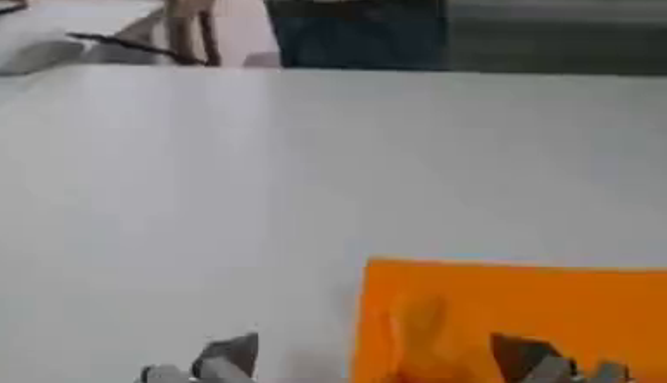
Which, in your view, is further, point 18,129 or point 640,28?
point 640,28

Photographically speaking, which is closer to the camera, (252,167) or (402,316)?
(402,316)

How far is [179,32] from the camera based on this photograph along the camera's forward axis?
1314mm

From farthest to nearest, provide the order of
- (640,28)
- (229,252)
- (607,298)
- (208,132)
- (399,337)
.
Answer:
(640,28)
(208,132)
(229,252)
(607,298)
(399,337)

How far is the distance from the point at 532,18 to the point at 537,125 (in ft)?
2.772

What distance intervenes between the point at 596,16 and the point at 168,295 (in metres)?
1.195

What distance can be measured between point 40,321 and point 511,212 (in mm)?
270

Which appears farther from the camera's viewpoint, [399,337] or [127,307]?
[127,307]

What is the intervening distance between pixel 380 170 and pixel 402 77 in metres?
0.215

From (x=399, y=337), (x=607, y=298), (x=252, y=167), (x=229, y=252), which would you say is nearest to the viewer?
(x=399, y=337)

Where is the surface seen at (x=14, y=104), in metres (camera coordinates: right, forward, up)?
(-0.295, 0.533, 0.080)

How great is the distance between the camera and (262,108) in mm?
521

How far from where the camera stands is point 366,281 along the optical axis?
0.903 feet

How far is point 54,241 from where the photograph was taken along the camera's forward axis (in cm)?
33.3

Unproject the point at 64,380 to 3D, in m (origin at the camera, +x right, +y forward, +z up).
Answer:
(-0.113, 0.240, -0.080)

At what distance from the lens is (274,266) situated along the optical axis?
1.017 ft

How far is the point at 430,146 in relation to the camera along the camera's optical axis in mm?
445

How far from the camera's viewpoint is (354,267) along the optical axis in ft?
1.009

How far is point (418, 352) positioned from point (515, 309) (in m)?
0.057

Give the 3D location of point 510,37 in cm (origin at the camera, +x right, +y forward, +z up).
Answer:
(48.5, 156.6, 42.2)

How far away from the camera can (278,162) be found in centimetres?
42.3

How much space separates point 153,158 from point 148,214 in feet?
0.273

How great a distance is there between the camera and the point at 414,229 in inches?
13.39
